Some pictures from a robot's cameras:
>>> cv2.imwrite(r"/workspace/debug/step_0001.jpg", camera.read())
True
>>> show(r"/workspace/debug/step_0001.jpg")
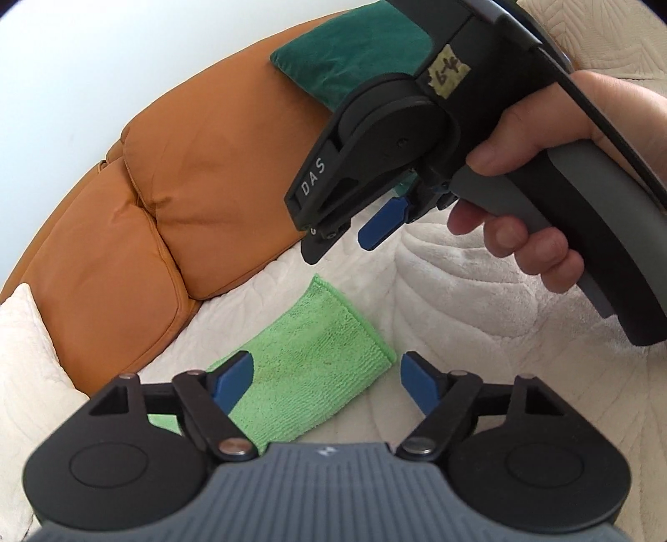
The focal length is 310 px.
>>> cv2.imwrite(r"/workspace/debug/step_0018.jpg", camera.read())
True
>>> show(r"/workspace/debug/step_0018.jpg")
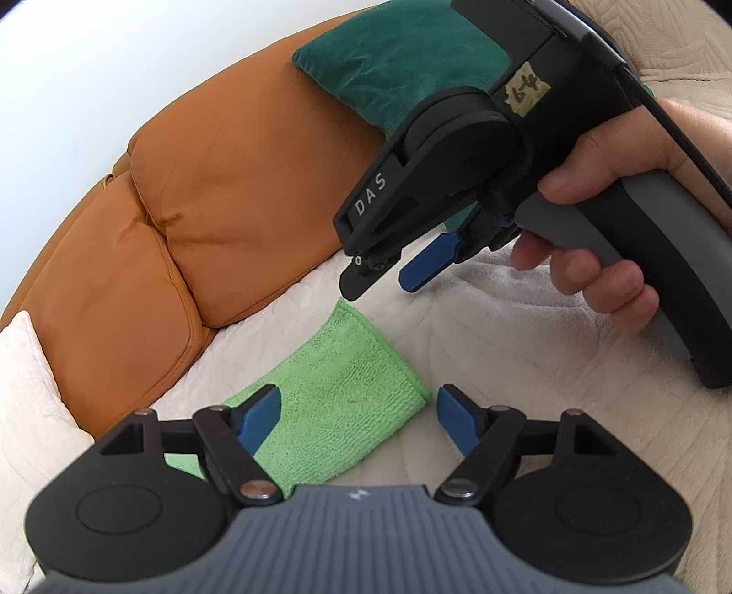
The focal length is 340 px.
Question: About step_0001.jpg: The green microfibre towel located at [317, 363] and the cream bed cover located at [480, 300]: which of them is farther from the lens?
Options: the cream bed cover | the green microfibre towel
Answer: the green microfibre towel

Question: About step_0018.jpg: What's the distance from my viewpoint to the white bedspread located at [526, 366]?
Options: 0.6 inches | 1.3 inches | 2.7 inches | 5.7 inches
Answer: 5.7 inches

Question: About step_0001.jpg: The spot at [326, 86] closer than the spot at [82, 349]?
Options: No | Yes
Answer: Yes

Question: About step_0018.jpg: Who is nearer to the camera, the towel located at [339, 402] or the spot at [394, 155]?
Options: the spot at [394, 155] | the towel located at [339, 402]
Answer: the spot at [394, 155]

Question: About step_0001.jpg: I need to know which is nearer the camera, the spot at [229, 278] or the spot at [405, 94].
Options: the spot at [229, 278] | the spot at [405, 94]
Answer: the spot at [405, 94]

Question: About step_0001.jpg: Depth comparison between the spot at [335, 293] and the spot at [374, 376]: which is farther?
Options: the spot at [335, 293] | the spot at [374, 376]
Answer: the spot at [335, 293]

